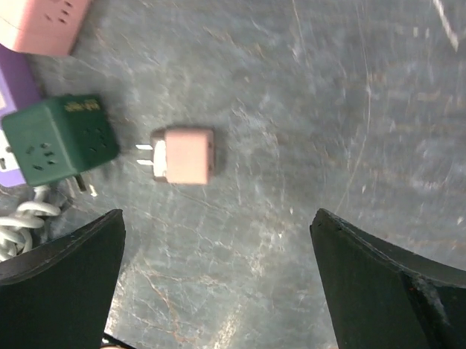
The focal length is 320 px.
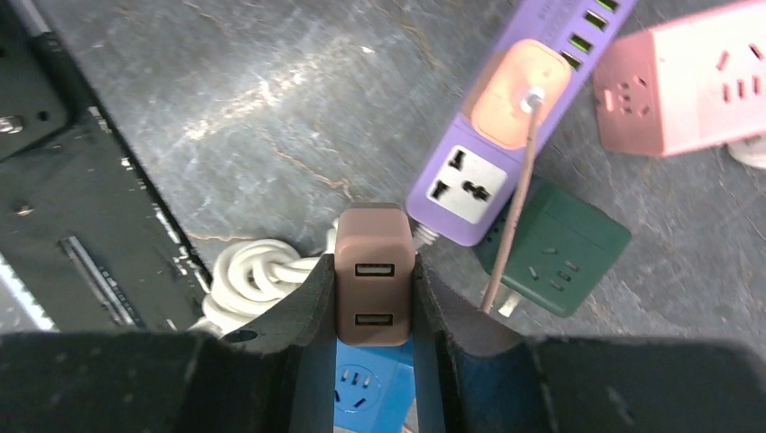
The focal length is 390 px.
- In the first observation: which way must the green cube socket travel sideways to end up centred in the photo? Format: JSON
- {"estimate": "right"}
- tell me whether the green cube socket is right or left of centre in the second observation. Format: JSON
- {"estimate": "right"}
